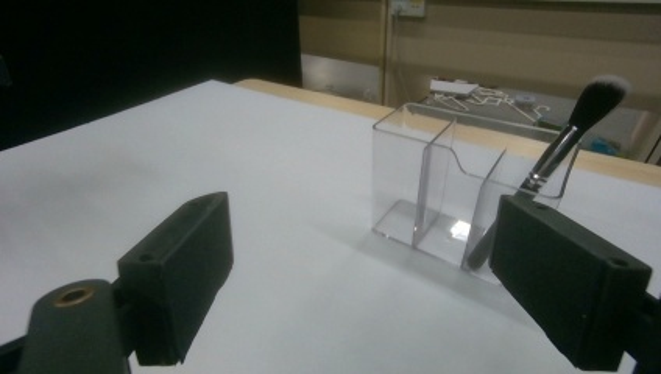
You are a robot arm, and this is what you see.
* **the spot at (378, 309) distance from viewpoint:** 0.240m.
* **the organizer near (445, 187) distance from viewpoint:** 0.236m.
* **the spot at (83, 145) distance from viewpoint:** 0.479m.
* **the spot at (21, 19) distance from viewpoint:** 0.753m.
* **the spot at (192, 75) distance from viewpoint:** 1.209m.
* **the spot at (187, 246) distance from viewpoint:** 0.071m.
